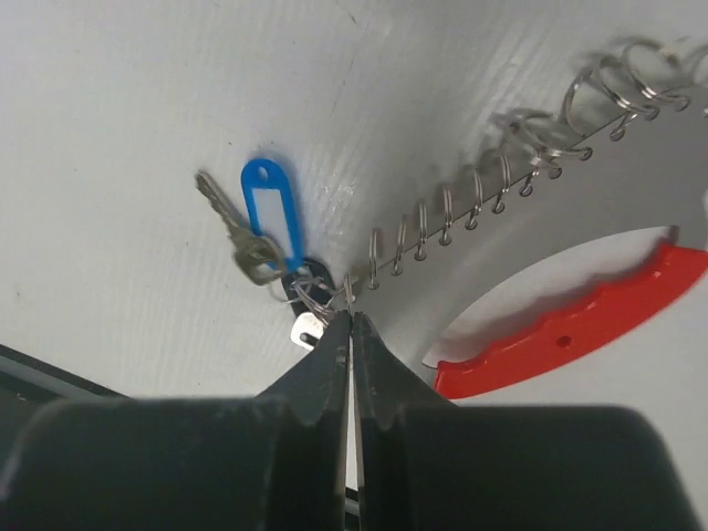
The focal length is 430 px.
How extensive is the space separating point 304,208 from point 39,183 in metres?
0.12

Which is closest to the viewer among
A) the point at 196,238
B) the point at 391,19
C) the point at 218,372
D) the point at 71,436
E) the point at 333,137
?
the point at 71,436

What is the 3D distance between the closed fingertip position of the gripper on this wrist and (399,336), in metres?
0.05

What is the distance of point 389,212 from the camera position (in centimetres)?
16.8

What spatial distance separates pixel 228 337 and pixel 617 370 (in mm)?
179

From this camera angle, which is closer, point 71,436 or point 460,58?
point 71,436

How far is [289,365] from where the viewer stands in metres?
0.22

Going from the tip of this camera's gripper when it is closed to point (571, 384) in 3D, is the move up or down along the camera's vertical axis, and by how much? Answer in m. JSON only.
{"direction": "down", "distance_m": 0.034}

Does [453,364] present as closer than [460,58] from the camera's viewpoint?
No

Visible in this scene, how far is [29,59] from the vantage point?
0.524ft

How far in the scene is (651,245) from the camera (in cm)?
15.8

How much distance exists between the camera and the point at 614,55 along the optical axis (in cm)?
13.2

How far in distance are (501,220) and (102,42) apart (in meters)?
0.16

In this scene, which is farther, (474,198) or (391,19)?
(474,198)

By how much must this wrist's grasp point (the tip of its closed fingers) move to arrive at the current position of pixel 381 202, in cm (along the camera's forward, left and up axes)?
(1.8, -1.1, 4.4)

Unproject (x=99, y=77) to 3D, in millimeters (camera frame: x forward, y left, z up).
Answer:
(159, 96, 72)

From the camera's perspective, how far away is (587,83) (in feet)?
0.45

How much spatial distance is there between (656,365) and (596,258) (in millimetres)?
60

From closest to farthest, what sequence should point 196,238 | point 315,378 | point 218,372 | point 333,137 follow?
point 315,378
point 333,137
point 196,238
point 218,372

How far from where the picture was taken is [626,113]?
0.14 m

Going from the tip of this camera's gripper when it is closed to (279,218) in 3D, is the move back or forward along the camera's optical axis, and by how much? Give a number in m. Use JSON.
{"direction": "forward", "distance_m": 0.023}

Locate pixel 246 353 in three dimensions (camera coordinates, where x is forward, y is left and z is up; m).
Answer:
(0.216, 0.055, -0.041)

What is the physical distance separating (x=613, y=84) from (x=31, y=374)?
321 mm

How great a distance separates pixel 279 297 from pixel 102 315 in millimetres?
98

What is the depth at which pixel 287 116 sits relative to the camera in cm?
15.6

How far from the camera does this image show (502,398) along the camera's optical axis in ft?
0.68

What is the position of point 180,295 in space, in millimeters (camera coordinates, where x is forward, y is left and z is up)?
(204, 83, -12)
